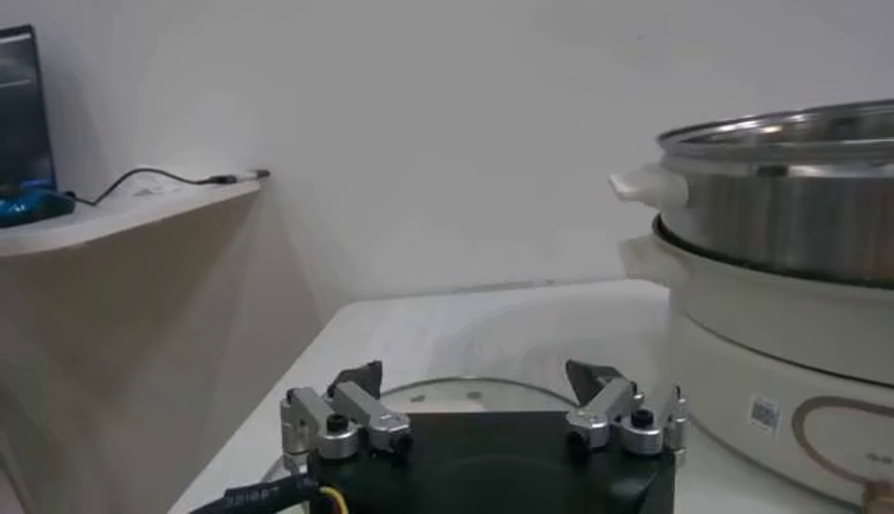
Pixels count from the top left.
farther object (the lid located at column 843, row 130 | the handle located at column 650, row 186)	the lid
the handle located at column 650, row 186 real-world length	2.4 in
